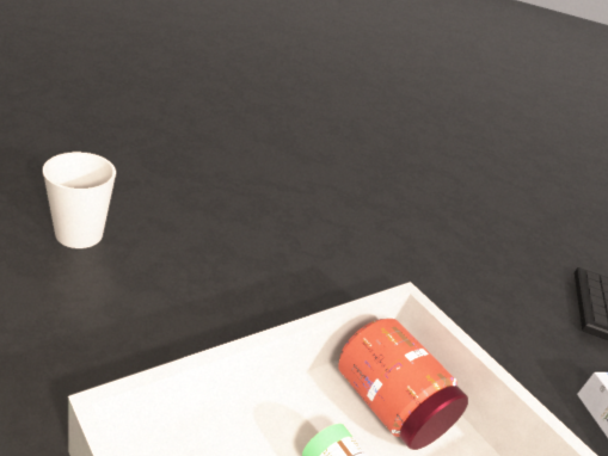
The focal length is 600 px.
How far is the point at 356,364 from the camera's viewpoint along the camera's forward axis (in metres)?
0.591

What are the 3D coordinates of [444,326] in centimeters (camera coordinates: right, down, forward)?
(14.2, 10.0, 63.4)

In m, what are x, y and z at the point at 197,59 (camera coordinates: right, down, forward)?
(-0.225, -0.356, 1.255)

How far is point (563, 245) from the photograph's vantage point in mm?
970

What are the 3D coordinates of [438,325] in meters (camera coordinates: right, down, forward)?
(0.137, 0.100, 0.640)

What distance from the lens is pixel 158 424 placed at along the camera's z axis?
1.740 ft

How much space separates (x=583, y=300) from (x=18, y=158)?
796mm

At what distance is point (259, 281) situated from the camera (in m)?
0.736

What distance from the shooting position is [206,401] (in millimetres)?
554

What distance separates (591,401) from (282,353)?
35.3 centimetres

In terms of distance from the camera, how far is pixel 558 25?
7.072ft

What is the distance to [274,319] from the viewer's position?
2.262 feet

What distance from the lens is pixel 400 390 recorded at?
559 mm

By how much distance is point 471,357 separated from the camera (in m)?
0.614
